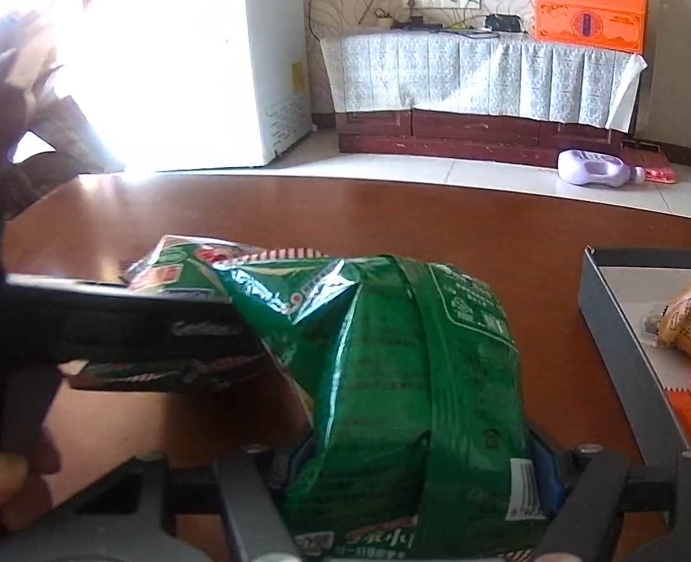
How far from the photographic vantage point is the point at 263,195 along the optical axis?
0.518 meters

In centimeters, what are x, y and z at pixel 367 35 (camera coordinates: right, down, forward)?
(5.9, -100.8, 179.9)

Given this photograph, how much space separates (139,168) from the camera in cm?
227.2

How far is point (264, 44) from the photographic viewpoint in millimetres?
1856

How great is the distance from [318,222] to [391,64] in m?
1.620

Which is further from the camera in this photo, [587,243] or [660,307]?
[587,243]

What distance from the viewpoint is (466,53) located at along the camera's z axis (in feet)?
5.500

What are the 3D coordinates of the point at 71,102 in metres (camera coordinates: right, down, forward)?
(-0.791, -0.508, 1.140)

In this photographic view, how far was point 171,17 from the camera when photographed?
1752mm

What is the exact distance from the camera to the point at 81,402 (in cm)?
26.6

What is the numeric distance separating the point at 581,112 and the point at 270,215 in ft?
5.297

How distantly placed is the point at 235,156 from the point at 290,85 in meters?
0.437

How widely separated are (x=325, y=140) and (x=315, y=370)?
233.6 cm

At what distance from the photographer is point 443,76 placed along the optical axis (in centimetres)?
176.9

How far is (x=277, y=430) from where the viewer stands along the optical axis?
0.237 m

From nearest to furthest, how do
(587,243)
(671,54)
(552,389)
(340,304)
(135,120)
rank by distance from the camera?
(340,304) → (552,389) → (587,243) → (671,54) → (135,120)

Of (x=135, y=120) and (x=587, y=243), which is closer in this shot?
(x=587, y=243)

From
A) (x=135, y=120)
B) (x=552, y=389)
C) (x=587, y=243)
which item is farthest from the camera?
(x=135, y=120)

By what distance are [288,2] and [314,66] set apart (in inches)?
16.22

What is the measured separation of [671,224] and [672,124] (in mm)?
2007

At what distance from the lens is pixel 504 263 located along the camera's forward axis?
1.141ft

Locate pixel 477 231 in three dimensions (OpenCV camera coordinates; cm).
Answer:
(11.1, -4.3, 39.7)

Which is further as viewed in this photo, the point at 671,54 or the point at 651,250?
the point at 671,54
